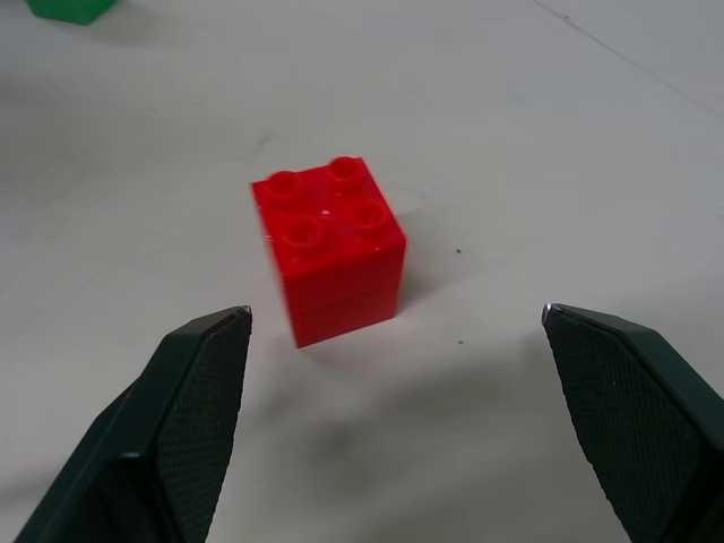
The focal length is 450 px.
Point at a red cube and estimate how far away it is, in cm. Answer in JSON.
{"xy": [335, 238], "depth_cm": 10.3}
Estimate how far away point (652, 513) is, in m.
0.066
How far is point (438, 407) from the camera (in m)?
0.111
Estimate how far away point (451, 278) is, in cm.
13.4
